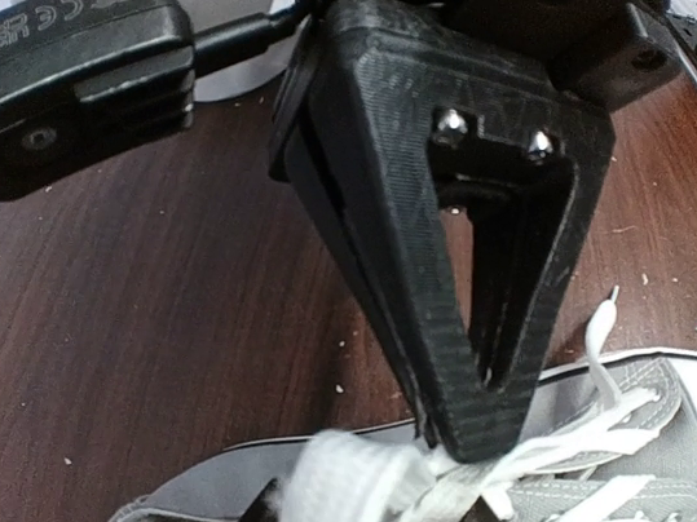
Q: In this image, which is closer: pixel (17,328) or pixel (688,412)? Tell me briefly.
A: Pixel (688,412), I think.
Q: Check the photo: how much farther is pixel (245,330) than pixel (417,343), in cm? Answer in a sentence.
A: Pixel (245,330) sits 13.4 cm further back.
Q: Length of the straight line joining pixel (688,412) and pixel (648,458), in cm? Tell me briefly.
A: 2.7 cm
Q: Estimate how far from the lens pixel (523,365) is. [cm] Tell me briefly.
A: Approximately 8.1 cm.
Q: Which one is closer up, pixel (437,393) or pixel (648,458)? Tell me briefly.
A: pixel (437,393)
